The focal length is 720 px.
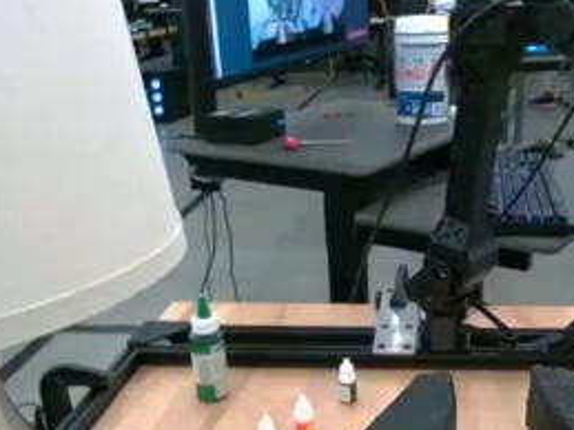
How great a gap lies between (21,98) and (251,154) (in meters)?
0.896

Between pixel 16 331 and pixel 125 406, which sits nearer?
pixel 16 331

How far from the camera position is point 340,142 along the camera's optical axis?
4.093ft

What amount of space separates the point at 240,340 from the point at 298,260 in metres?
2.172

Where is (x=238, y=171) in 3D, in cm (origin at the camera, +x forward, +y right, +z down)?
(121.8, -7.3, -6.9)

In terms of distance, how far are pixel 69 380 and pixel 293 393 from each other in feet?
0.768

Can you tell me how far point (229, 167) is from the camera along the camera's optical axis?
4.030ft

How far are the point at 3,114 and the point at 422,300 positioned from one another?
553 millimetres

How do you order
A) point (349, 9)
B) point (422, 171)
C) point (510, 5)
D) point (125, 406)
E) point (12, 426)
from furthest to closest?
point (349, 9) > point (422, 171) > point (125, 406) > point (510, 5) > point (12, 426)

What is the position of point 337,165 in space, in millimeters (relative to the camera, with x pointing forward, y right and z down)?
(1120, 83, -76)

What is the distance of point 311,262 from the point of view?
304.9 centimetres

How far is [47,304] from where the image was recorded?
35.0 cm

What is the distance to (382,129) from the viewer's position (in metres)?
1.317

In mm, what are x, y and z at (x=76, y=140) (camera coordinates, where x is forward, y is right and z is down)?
(359, -95, -34)

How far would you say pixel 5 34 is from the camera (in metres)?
0.338

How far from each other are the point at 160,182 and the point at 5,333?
0.116m

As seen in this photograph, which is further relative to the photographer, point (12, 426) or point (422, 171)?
point (422, 171)

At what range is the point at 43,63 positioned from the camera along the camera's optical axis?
348mm

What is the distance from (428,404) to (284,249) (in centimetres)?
312.8

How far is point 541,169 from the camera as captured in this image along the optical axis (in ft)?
4.108

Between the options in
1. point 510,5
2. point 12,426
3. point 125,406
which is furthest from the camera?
point 125,406

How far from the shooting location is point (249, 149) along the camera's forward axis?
1252mm

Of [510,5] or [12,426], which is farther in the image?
[510,5]
